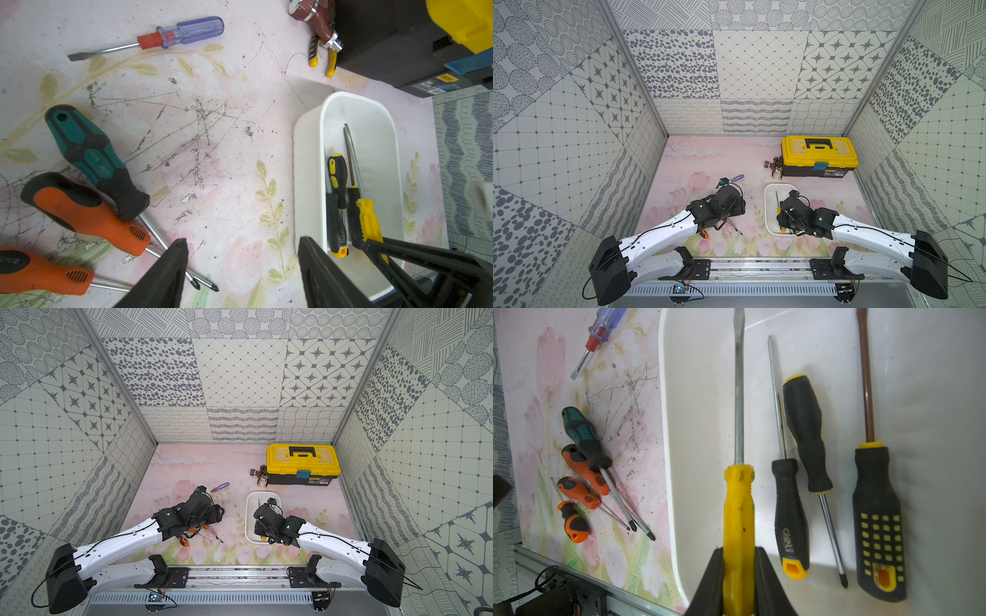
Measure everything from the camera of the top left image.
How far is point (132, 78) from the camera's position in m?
0.19

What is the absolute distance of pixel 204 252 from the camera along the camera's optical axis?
20.2 cm

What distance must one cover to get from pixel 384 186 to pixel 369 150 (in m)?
0.06

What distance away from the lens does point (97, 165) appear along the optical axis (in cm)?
14.5

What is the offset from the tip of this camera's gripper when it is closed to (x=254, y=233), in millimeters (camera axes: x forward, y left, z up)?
(134, -15, -54)

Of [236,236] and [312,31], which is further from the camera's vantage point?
[312,31]

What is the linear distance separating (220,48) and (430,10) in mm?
247

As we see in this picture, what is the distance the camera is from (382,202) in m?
0.28

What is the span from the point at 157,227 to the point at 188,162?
72 mm

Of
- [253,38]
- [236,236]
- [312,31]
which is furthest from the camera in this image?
[312,31]

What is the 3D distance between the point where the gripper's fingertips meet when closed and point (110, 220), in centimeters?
12.8

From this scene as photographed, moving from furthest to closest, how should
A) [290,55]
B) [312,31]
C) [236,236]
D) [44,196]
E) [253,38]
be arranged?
[312,31], [290,55], [253,38], [236,236], [44,196]

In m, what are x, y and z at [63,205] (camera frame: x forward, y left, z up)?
(0.133, 0.139, -0.041)

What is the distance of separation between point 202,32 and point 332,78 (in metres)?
0.24

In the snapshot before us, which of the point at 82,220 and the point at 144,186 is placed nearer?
the point at 82,220

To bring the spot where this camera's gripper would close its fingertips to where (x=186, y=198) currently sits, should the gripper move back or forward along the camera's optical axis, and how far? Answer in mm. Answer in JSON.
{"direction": "forward", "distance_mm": 104}

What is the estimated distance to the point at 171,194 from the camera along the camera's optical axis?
0.633 feet

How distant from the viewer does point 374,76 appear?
35.9cm

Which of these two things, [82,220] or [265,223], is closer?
[82,220]

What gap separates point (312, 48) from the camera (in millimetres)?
293

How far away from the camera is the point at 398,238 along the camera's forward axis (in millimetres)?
255

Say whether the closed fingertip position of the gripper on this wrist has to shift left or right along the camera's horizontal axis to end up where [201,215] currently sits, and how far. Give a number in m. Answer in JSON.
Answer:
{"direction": "left", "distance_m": 0.050}

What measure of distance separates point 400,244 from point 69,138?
33.6 cm

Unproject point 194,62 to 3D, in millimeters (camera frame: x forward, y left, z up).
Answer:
(216, 62, 102)

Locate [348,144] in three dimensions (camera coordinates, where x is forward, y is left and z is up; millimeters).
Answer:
(314, -193, 10)

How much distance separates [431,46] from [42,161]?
489 mm

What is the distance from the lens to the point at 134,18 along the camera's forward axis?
0.19 m
